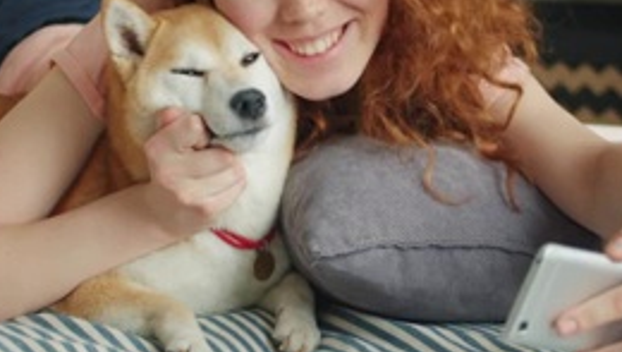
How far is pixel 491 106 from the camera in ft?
4.37

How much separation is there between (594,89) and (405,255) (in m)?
1.70

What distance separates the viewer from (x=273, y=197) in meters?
1.26

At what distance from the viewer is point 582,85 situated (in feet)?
9.43

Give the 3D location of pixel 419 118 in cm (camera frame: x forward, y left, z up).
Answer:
(134, -9, 5)

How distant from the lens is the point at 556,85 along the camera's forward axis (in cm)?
289

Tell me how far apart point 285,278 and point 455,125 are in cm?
18

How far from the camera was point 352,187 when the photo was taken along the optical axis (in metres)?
1.23

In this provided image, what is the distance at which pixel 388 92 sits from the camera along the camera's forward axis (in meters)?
1.32

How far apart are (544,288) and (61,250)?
0.40 meters

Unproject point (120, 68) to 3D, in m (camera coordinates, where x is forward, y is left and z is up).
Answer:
(1.21, 0.14, 0.08)

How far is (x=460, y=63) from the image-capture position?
1.30 m

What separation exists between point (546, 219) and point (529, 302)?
28 centimetres

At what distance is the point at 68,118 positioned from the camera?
1300mm

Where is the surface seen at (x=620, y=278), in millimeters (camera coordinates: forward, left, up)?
(1013, -188, -62)

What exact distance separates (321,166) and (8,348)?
27 centimetres

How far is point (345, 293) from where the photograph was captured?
1.25 metres

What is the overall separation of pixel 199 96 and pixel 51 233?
16 centimetres
